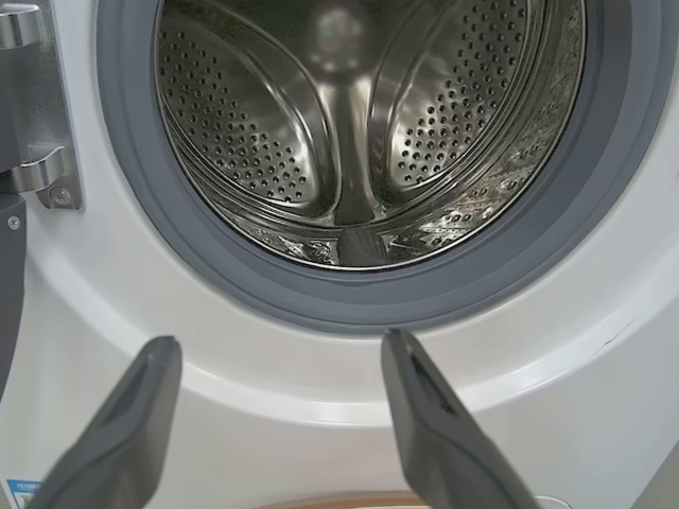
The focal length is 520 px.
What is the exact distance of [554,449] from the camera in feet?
1.41

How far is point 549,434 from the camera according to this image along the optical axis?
41.9cm

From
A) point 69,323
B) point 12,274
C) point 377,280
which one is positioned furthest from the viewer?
point 377,280

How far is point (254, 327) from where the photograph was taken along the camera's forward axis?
353mm

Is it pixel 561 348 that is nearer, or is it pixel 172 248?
pixel 172 248

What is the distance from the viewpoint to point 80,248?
302mm

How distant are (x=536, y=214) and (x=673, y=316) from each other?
4.67 inches

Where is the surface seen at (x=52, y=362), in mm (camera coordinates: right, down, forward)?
(-191, 72, 328)

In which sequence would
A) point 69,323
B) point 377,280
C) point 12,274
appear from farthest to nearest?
point 377,280, point 69,323, point 12,274

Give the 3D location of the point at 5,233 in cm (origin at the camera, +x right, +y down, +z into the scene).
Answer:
(-16.2, -1.0, 23.7)

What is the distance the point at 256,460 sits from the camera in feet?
1.32

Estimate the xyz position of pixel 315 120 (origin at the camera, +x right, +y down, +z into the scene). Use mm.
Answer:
(-27, -151, 582)

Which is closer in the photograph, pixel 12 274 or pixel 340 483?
pixel 12 274

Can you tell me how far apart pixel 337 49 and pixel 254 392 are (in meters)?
0.36

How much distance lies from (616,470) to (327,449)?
0.25 meters

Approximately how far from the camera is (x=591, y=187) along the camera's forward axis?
32.5 cm

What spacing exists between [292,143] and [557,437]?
1.290 ft

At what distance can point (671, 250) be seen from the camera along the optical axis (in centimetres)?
35.0

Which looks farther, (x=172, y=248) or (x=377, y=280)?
(x=377, y=280)

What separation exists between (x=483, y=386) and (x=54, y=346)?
0.30 meters

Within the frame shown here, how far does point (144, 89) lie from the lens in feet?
0.85

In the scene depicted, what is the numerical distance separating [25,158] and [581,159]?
0.32 meters

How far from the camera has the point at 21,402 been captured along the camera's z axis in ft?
1.13
